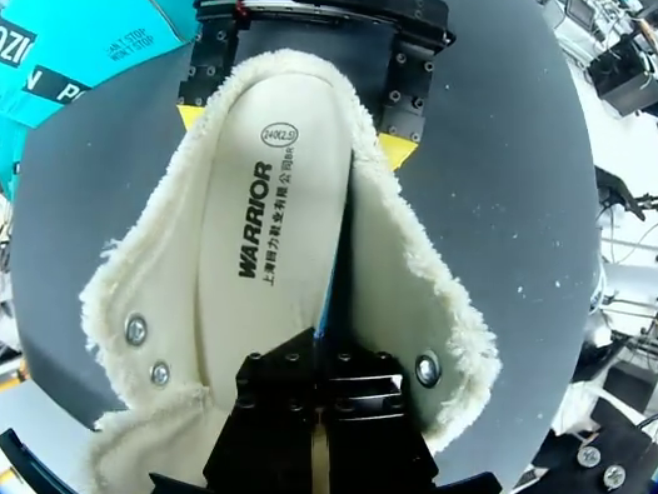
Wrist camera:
Question: The insole located at (267,240) is how far from pixel (213,380) in centimeters?
Answer: approx. 7.2 centimeters

Question: depth of pixel (174,337)
Answer in centimeters.
Answer: approx. 8.1 centimeters

Question: What distance is pixel (375,101) from the camera at in centimeters?
Answer: approx. 13.8 centimeters

Question: Along the viewing direction, how far away is the insole located at (267,240) in centimeters?
Answer: approx. 10.6 centimeters

Question: Could you check if pixel (248,128) is closer to the camera than 20 centimeters? Answer yes or no.
Answer: yes

Question: Work out whether pixel (213,380) or pixel (453,249) is the more distant one.
Answer: pixel (453,249)

Question: I want to know how far pixel (288,327) is from the camera. Answer in centimeters.
Answer: approx. 10.8 centimeters

Question: Now find how far pixel (288,327) is from pixel (375,101). Answer in centimeters.
Answer: approx. 13.1 centimeters

